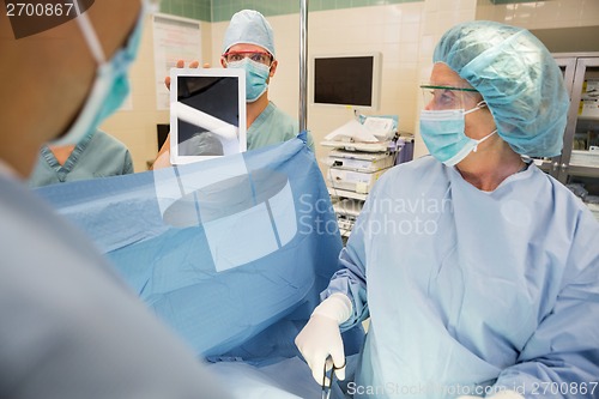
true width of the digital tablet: 6.8 inches.
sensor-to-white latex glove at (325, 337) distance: 41.2 inches.
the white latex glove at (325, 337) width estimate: 3.3 inches.
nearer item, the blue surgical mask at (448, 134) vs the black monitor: The blue surgical mask.
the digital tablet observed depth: 49.4 inches.
